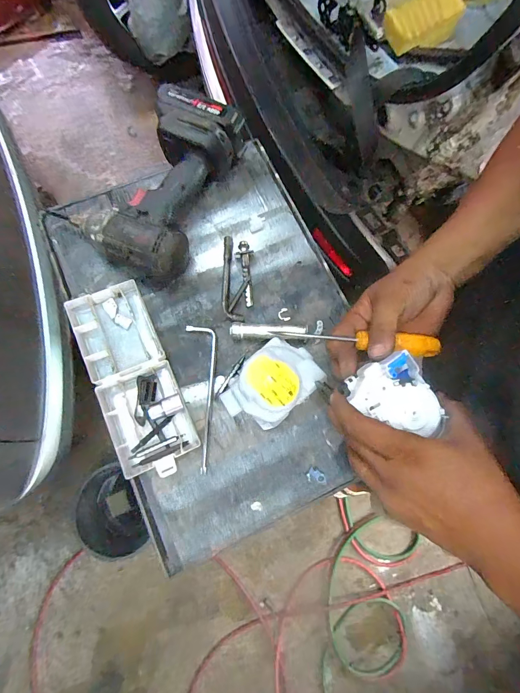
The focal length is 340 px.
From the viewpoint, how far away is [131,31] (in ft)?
3.942

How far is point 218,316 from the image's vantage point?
42.8 cm

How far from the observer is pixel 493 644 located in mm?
1046

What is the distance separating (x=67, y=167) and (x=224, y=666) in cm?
192.8

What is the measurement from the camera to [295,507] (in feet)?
1.244

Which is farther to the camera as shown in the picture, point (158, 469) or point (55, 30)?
point (55, 30)

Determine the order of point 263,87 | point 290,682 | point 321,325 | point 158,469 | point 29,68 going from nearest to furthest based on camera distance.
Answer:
point 158,469, point 321,325, point 263,87, point 290,682, point 29,68

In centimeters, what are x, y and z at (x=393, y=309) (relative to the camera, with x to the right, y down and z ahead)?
(13.2, -3.7, 33.1)

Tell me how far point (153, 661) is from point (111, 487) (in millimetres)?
579

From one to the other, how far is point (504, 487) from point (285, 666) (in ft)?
4.047

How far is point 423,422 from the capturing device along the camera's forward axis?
11.79 inches

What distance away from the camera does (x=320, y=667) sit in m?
1.069

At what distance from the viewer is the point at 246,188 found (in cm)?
47.1

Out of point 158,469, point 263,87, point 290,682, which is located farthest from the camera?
point 290,682

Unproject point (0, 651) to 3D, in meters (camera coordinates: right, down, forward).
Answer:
(-0.840, 0.987, 1.087)

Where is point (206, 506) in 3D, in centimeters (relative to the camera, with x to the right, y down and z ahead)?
(-5.9, 17.7, 37.1)

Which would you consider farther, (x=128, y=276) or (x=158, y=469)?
(x=128, y=276)

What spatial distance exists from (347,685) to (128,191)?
4.829 feet

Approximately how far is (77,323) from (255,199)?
285 millimetres

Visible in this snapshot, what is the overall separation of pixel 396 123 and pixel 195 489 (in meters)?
0.843

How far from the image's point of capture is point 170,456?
36.8cm

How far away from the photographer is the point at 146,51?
1284 mm
